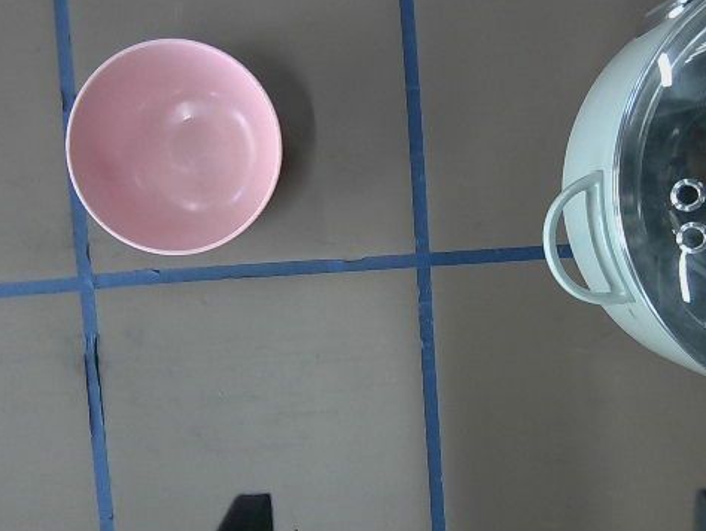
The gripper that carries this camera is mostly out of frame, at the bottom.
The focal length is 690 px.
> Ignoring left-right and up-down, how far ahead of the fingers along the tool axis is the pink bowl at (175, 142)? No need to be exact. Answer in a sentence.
To be level with the pink bowl at (175, 142), the gripper must still advance 0.33 m.
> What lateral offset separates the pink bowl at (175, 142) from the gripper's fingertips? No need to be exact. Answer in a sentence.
The lateral shift required before the jaws line up with the pink bowl at (175, 142) is 0.19 m to the left.
